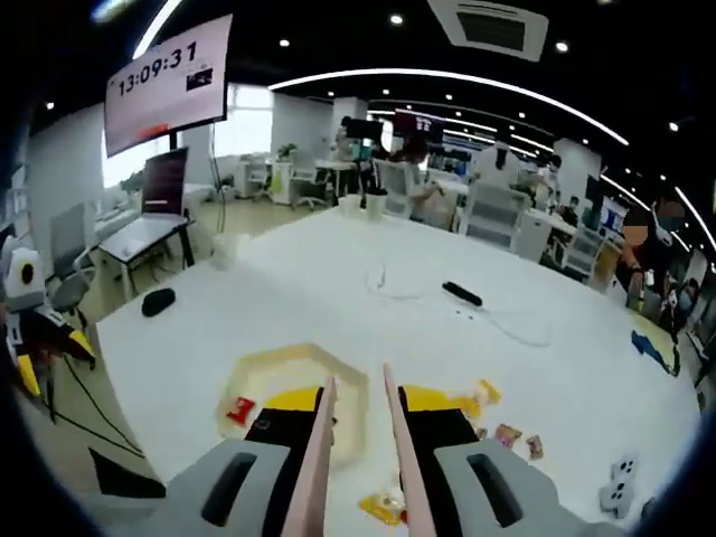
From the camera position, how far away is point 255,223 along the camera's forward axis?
9.767 ft

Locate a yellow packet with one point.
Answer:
(386, 509)

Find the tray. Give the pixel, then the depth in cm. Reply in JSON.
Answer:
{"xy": [291, 358], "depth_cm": 34.7}

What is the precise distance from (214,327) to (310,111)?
251.19 inches

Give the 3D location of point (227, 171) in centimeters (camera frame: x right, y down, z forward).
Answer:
(-273.1, -214.8, 388.6)

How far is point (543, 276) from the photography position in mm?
740

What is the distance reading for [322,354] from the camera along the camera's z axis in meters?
0.345

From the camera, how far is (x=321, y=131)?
546.9 cm

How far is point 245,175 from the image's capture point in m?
3.800

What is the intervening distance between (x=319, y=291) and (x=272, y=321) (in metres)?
0.139

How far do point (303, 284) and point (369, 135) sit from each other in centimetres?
365.5

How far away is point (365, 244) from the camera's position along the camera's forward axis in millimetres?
783

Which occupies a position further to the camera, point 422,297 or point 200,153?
point 200,153

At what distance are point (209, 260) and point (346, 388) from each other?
559mm

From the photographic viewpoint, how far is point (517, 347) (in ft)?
1.370

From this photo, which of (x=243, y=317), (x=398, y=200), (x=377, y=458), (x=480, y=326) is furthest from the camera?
(x=398, y=200)

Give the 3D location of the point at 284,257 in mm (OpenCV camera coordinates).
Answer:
(-222, -56, 651)

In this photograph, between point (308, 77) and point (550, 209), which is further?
point (308, 77)

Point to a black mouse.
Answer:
(158,300)

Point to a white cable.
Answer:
[380, 280]

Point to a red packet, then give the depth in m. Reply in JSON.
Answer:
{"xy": [238, 408], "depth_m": 0.247}

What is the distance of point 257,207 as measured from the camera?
3.626 meters
